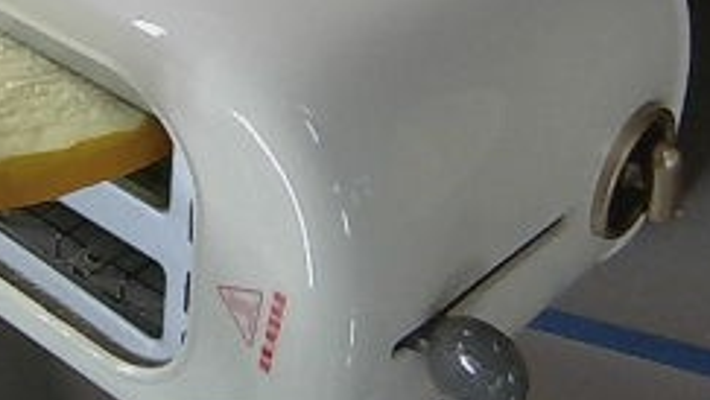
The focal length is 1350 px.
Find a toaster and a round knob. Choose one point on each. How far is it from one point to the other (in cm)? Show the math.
Toaster: at (404, 39), depth ≈ 30.4 cm
Round knob: at (474, 363), depth ≈ 30.3 cm
Gap in the image plane ≈ 7.4 cm
Depth gap = 30.4 − 30.3 = 0.1 cm
Straight-line distance = √(gap in the image plane² + depth gap²) = √(7.4² + 0.1²) = 7.4 cm
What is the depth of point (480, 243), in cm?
31.5
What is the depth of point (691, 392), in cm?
42.8
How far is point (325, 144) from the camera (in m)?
0.29
